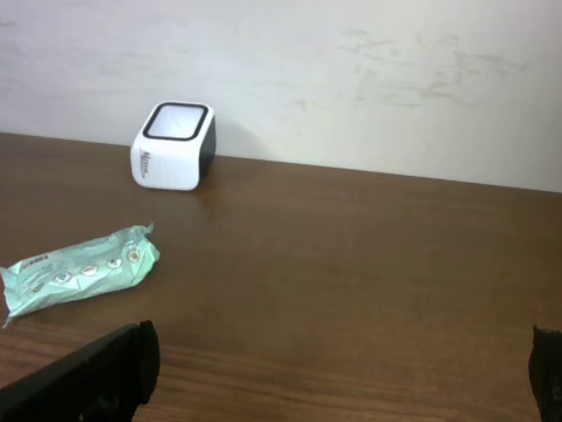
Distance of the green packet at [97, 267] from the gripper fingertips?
approximately 304 millimeters

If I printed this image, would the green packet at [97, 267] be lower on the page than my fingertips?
no

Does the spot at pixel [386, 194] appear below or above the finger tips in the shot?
above

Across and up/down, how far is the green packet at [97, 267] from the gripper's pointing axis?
204 millimeters to the left and 107 millimeters down

